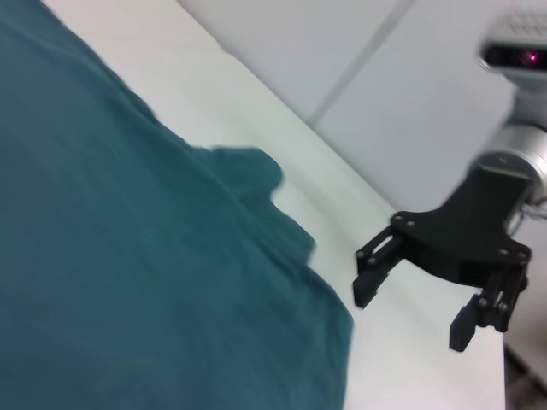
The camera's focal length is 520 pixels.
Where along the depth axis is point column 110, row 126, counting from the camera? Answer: about 442 mm
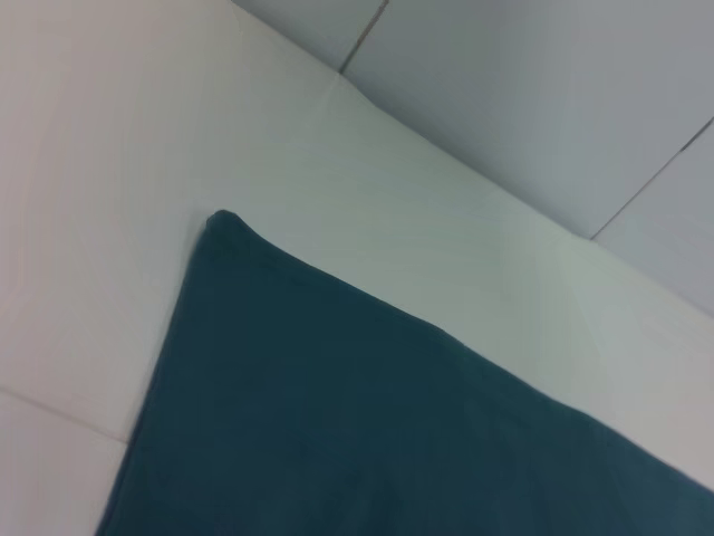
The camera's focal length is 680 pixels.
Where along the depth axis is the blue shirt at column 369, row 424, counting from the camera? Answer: about 373 mm
